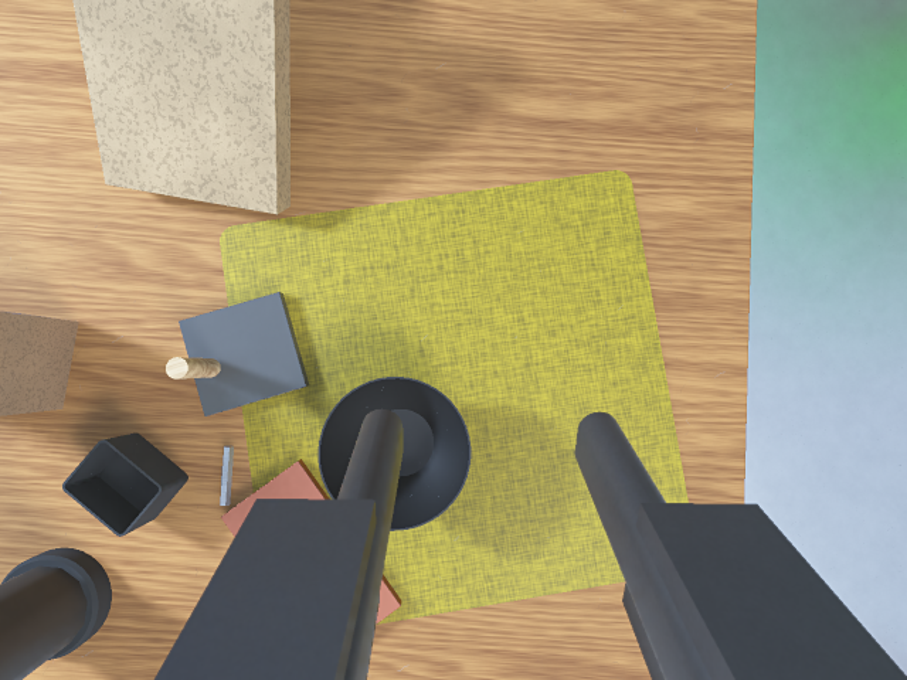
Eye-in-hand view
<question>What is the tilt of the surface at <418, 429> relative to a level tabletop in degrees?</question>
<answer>0</answer>
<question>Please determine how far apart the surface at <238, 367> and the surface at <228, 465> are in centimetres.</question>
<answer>9.0</answer>
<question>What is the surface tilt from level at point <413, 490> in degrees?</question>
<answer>54</answer>
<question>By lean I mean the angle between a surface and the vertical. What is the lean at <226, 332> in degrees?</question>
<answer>90</answer>
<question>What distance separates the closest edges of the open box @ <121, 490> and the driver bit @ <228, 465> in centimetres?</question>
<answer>3.2</answer>
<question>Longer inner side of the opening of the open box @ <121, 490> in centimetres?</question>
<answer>6.4</answer>
